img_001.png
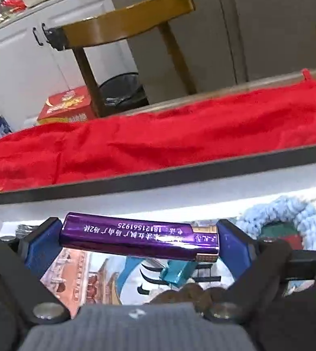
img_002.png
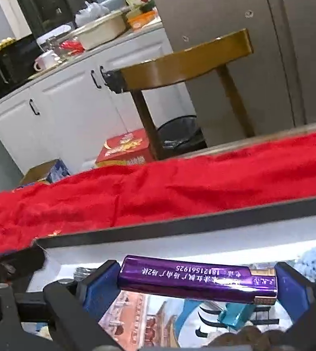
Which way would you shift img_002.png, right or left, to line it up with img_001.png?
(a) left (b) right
a
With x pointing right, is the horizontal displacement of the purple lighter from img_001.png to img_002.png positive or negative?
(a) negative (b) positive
b
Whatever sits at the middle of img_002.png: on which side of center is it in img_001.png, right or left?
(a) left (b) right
a
